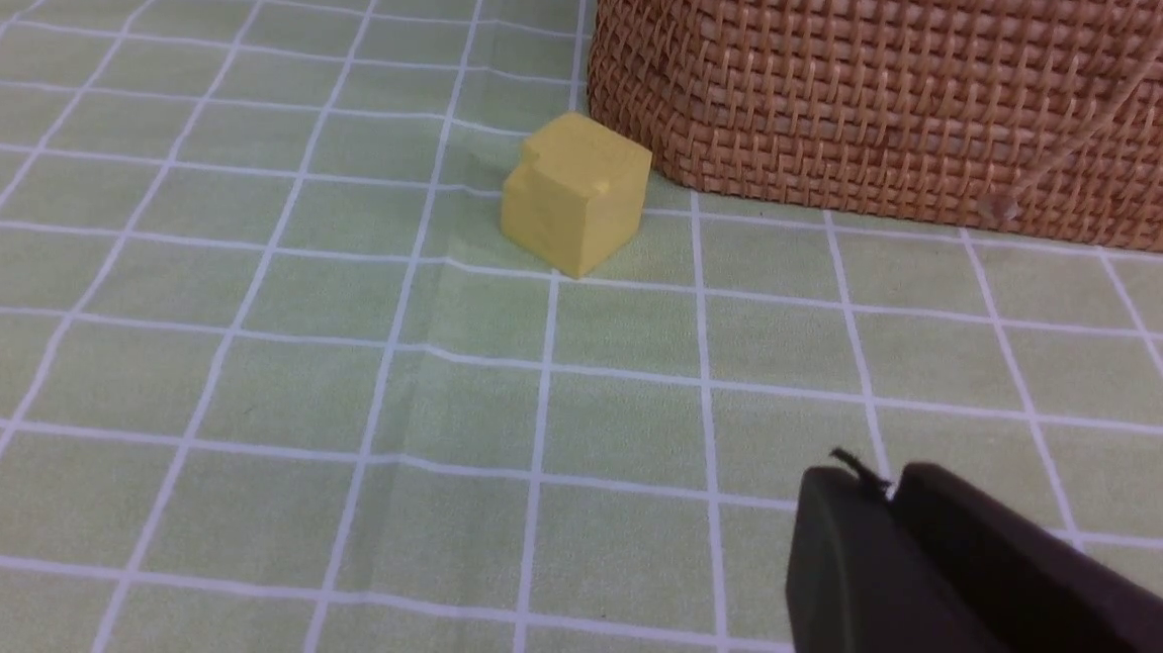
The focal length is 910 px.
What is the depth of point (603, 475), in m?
0.25
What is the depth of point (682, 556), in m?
0.23
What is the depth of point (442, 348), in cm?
27.8
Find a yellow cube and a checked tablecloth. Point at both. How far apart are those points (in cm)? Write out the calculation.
Yellow cube: pixel (577, 193), depth ≈ 27.9 cm
Checked tablecloth: pixel (171, 379), depth ≈ 26.3 cm
Offset in the image plane ≈ 13.0 cm
Depth offset = 27.9 − 26.3 = 1.6 cm
Straight-line distance = √(offset in the image plane² + depth offset²) = √(13.0² + 1.6²) = 13.1 cm
